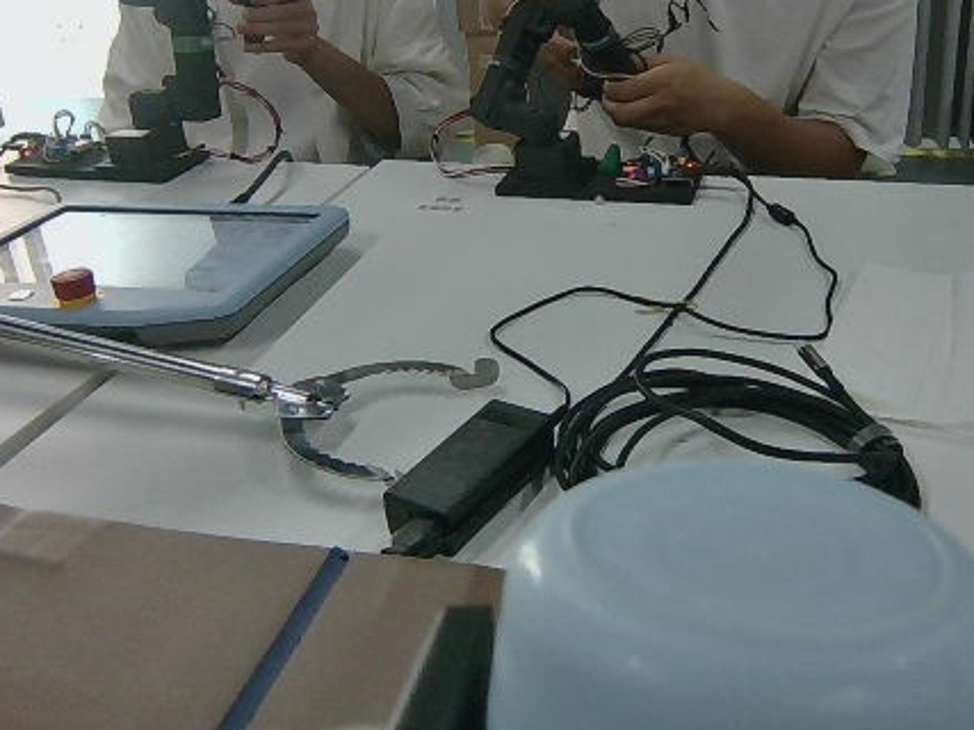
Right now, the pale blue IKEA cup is 5.5 cm from the gripper tips.
